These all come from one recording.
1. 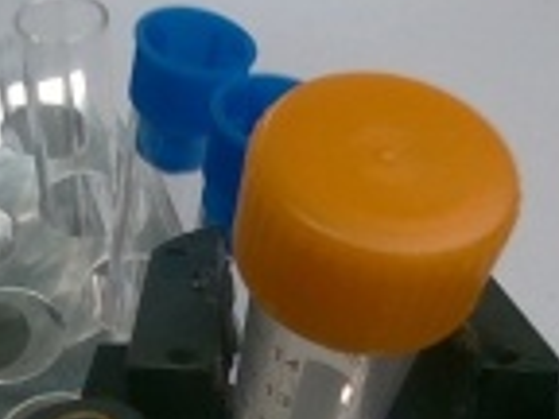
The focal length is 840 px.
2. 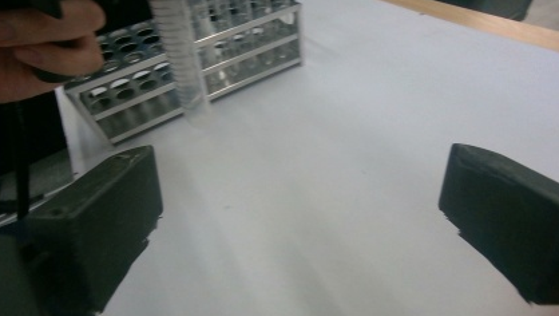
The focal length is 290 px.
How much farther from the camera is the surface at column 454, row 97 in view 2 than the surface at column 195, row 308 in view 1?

0.199 m

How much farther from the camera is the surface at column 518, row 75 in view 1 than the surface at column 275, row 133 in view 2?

0.058 m

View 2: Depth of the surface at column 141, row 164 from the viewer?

0.077 m

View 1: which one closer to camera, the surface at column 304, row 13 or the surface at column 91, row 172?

the surface at column 91, row 172

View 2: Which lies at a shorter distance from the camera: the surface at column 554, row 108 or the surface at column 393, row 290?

the surface at column 393, row 290

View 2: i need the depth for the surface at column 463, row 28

0.383 m

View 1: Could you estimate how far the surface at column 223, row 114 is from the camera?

0.083 m

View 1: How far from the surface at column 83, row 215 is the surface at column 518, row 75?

0.231 m

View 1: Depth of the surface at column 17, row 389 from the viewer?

0.129 m

